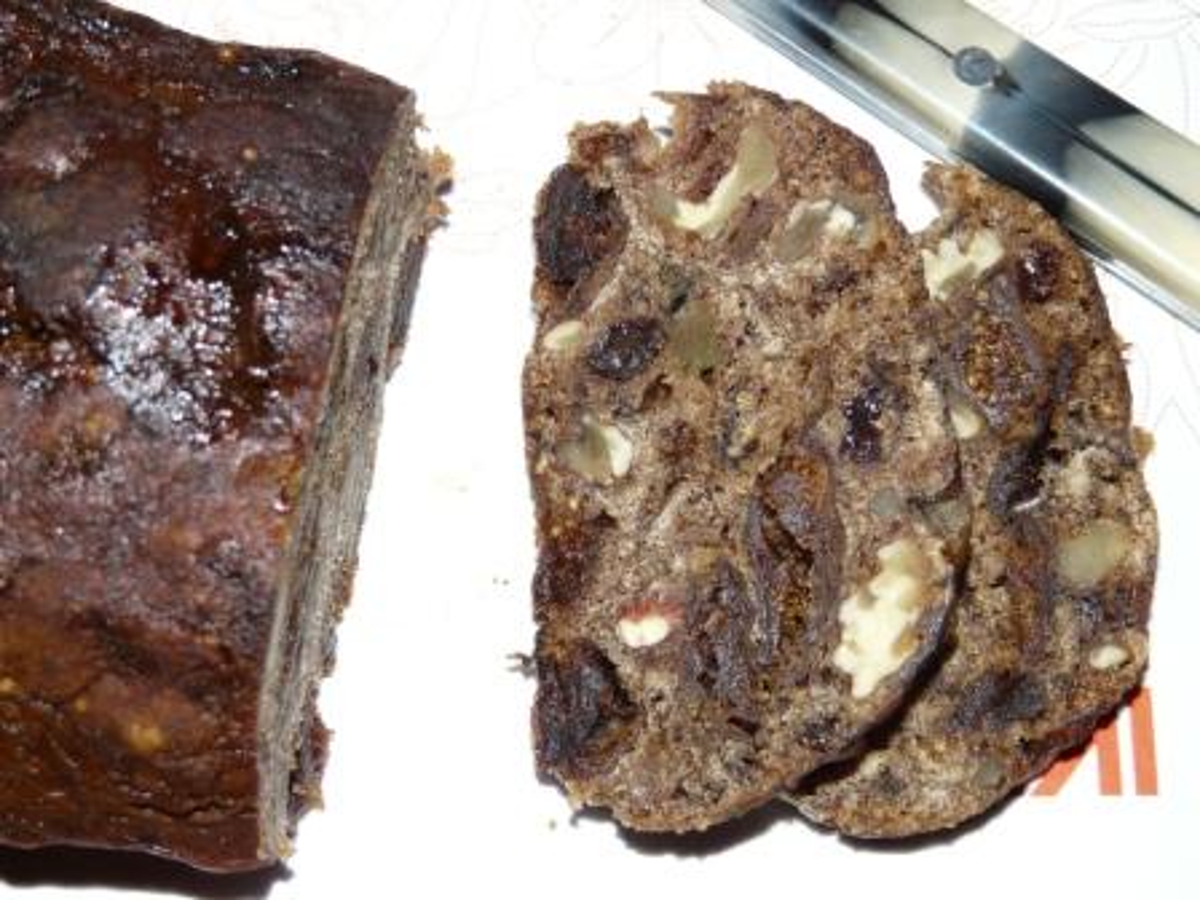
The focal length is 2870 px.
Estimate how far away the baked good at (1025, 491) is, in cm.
46.5
